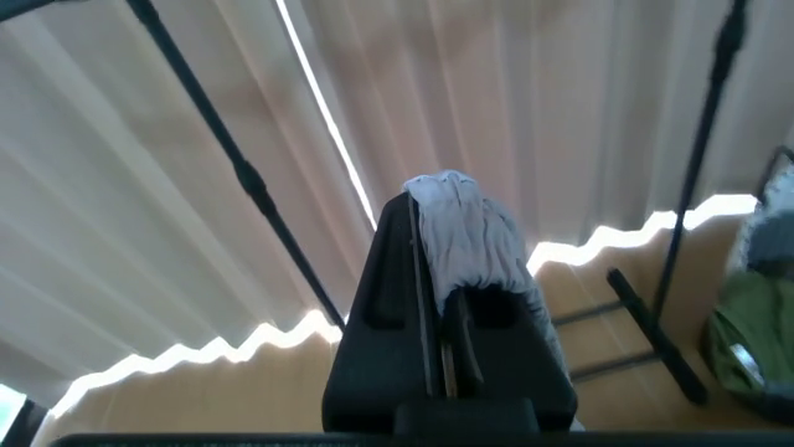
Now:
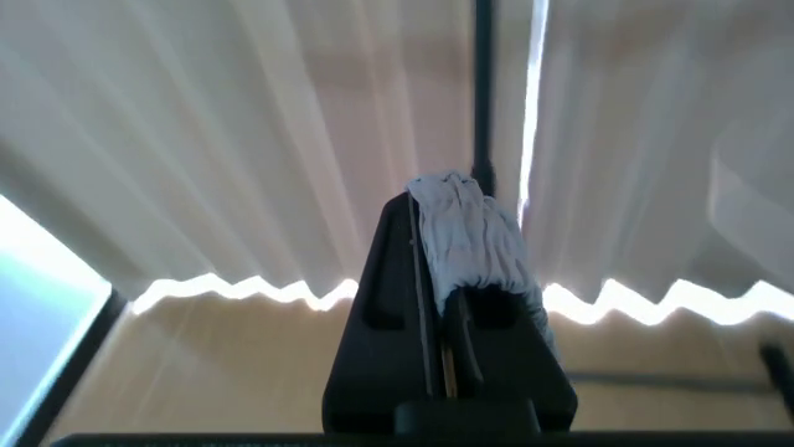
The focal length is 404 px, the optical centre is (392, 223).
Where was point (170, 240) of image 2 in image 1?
[77, 330]
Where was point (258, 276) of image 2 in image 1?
[178, 344]
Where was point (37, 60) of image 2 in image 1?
out of view
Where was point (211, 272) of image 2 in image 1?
[132, 353]
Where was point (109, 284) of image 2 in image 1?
[24, 396]
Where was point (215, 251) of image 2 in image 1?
[124, 328]
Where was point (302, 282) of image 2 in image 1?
[218, 338]
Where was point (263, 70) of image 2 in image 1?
[109, 148]
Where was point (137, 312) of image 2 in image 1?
[58, 415]
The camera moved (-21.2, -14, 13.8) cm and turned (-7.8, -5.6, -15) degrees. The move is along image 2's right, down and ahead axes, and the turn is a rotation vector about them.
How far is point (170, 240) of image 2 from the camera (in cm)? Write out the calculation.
Same point in image 1: (77, 330)
Lens distortion: small
Corrected for the turn = (77, 330) rotated by (7.8, 5.6, 15) degrees = (131, 196)
Shift in y = 196 - 240 = -44 px
Pixels from centre = 196 - 223 = -27 px
Depth = (focal length × move down - pixels from centre × move ahead) / shift = (404 × (-14) - (-27) × 13.8) / (-44) = (-5656 - (-372.6)) / (-44) = -5283.4 / (-44) = 120.1 cm
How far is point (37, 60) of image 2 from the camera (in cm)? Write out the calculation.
Same point in image 1: out of view, so can't triangulate
Depth ≈ 78.1 cm
